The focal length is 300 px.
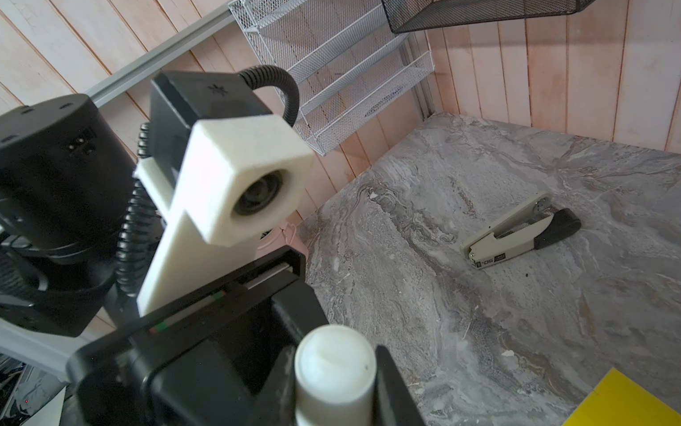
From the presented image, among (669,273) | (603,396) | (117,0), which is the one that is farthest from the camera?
(117,0)

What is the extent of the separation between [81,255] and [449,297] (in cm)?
42.0

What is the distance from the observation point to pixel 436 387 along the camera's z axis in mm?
374

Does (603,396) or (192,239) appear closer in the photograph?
(192,239)

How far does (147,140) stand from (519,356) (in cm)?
41.4

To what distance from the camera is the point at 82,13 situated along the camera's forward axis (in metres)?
0.473

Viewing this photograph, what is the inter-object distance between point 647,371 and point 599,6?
0.437m

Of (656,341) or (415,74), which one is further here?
(415,74)

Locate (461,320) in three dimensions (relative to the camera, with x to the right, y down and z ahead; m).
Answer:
(0.160, 0.133, 0.411)

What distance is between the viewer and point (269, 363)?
13.9 cm

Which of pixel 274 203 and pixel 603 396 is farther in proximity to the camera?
pixel 603 396

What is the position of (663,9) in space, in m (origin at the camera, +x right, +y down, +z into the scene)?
(0.404, -0.239, 0.371)

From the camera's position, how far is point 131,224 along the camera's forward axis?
0.110 m

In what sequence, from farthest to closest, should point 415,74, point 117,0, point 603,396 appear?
point 415,74 > point 117,0 > point 603,396

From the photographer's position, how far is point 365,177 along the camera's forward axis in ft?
2.430

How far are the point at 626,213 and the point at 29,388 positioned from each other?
1.168m

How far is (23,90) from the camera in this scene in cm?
47.7

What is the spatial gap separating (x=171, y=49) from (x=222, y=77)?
1.855 feet

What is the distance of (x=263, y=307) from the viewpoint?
0.418ft

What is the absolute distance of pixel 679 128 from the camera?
1.411 ft

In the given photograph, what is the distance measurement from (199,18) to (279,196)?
59.0 cm

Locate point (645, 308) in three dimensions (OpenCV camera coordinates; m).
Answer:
(0.327, 0.094, 0.337)

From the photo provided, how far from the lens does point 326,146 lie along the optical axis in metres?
0.624
